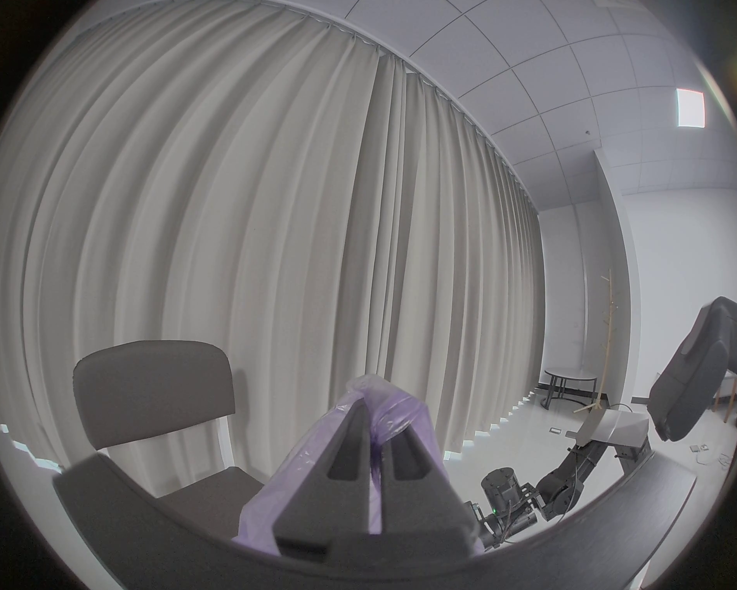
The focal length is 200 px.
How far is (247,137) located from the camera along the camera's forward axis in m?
0.517

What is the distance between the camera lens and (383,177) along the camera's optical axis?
782 mm

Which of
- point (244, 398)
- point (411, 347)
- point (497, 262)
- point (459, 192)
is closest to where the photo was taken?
point (244, 398)

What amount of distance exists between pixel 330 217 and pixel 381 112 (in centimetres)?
69.4

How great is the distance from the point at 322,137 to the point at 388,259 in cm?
56.2

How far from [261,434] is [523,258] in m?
2.550

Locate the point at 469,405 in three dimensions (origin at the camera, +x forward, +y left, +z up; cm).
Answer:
(112.6, -65.9, -72.3)

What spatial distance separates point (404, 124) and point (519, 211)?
6.264 feet

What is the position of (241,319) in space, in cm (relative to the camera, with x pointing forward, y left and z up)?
(56.5, 39.6, -7.5)

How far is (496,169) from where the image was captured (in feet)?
5.435

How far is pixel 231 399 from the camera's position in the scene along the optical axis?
44.5 cm

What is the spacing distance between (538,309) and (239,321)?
3062mm

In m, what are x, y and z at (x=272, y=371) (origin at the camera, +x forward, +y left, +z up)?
(0.553, 0.292, -0.231)

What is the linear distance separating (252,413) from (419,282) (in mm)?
847

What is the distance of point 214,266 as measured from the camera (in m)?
0.496

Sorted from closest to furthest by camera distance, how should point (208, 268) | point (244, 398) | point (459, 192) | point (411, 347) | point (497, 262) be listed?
point (208, 268) → point (244, 398) → point (411, 347) → point (459, 192) → point (497, 262)

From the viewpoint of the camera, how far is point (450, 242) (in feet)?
3.315

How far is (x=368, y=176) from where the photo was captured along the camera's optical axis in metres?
0.771

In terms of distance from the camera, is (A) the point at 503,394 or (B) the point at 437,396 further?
(A) the point at 503,394

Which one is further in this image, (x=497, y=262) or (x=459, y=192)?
(x=497, y=262)

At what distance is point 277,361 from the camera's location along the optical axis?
22.77 inches

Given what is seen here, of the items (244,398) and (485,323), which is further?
(485,323)

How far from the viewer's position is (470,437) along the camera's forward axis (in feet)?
4.015
